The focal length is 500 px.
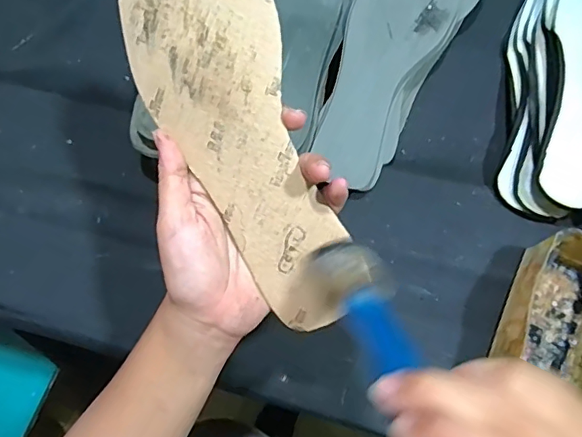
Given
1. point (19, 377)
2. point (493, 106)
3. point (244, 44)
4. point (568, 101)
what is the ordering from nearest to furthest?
point (244, 44) → point (568, 101) → point (493, 106) → point (19, 377)

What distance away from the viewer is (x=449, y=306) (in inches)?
16.99

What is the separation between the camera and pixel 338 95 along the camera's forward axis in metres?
0.45

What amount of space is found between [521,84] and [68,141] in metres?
0.44

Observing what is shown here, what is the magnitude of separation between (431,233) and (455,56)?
19.3 centimetres

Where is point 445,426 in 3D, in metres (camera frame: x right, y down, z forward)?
(0.047, 0.063, 0.155)

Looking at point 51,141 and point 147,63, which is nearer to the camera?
point 147,63

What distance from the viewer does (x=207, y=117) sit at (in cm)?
26.4

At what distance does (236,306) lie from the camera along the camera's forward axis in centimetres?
27.4

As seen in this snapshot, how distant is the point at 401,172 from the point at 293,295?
0.22 m

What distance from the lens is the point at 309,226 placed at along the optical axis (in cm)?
27.4

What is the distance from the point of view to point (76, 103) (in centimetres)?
48.2

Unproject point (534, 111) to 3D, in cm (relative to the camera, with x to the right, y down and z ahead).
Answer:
(22.5, -10.0, 46.4)

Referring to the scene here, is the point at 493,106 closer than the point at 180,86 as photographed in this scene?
No

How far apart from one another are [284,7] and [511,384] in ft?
1.23

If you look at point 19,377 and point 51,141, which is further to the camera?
point 19,377

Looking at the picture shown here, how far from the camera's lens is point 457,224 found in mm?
450

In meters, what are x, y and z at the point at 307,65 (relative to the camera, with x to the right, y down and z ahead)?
(0.014, -0.132, 0.421)

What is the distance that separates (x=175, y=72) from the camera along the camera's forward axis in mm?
263

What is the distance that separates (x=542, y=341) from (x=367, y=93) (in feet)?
0.84

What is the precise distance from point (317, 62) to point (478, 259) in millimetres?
221

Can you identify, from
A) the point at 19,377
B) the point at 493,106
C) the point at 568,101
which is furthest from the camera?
the point at 19,377

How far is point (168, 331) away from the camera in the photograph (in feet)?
0.91
